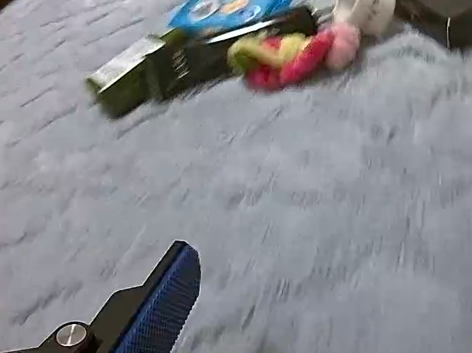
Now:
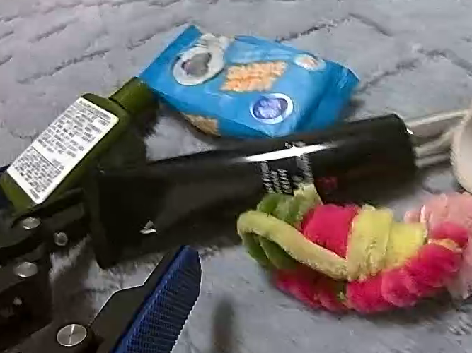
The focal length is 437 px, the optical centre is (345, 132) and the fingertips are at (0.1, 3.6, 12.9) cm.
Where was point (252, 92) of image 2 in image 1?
[237, 10]
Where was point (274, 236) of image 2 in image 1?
[246, 49]
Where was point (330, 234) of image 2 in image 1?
[271, 46]
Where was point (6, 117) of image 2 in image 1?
[80, 64]
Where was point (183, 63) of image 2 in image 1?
[194, 11]
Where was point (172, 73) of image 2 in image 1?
[188, 17]
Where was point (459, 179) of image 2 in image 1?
[335, 21]
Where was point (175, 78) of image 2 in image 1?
[190, 18]
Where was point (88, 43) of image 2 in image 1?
[130, 17]
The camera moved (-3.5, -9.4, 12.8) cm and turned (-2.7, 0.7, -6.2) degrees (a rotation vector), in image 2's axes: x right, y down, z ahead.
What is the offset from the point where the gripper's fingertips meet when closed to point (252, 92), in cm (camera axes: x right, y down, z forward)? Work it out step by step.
Same point in image 1: (237, 10)
Lens distortion: too large to triangulate
Estimated depth ≈ 16.6 cm
Right of the camera = (x − centre x) × depth ÷ focal length = (252 − 345) × 16.6 ÷ 437 = -3.5 cm
Down from the camera = (y − centre y) × depth ÷ focal length = (92 − 132) × 16.6 ÷ 437 = -1.5 cm
From the fingertips = (right, down, depth) − fingertips = (-3.5, -1.5, 16.6) − (0.1, 3.6, 12.9) = (-3.6, -5.1, 3.7) cm
Would the fingertips close on that exact spot? no
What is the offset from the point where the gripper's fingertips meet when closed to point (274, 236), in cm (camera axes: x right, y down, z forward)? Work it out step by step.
Same point in image 1: (246, 49)
Lens distortion: small
Corrected for the turn = (246, 49) rotated by (2.7, -0.7, 6.2) degrees = (250, 17)
Disparity in y = 17 − 236 = -219 px
Pixels from centre = 17 − 132 = -115 px
Depth = (focal length × move down − pixels from centre × move ahead) ÷ disparity = (437 × (-9.4) − (-115) × 12.8) ÷ (-219) = (-4107.8 − (-1472)) ÷ (-219) = -2635.8 ÷ (-219) = 12.0 cm
Right of the camera = (x − centre x) × depth ÷ focal length = (274 − 345) × 12.0 ÷ 437 = -1.9 cm
Down from the camera = (y − centre y) × depth ÷ focal length = (236 − 132) × 12.0 ÷ 437 = 2.9 cm
From the fingertips = (right, down, depth) − fingertips = (-1.9, 2.9, 12.0) − (0.1, 3.6, 12.9) = (-2.0, -0.7, -0.9) cm
Would the fingertips close on that exact spot? maybe
